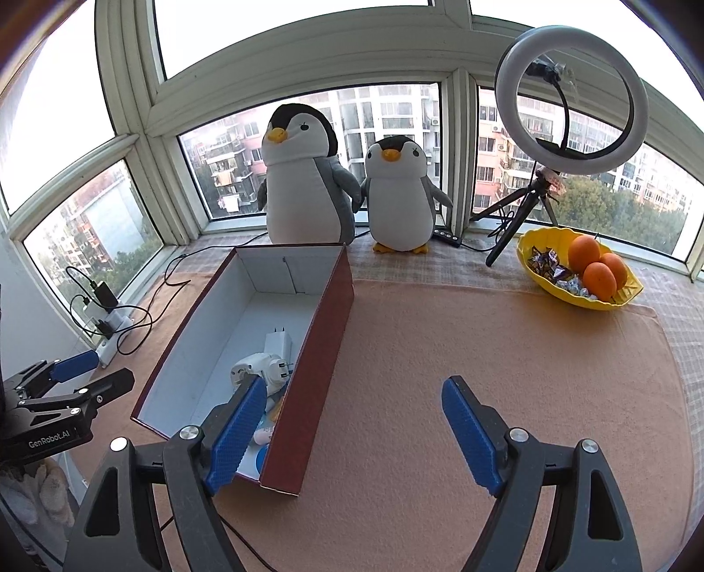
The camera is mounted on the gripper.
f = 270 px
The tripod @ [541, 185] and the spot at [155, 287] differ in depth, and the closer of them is the tripod @ [541, 185].
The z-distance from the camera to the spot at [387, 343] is 37.1 centimetres.
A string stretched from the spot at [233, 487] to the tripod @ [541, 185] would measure 64.8 centimetres.
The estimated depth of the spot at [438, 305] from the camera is 40.5 centimetres.
